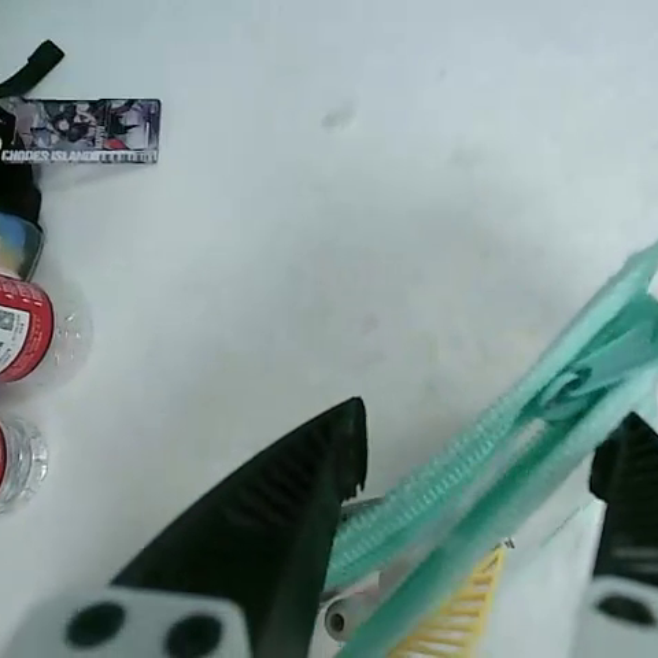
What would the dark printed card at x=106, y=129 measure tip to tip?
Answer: 3.8 inches
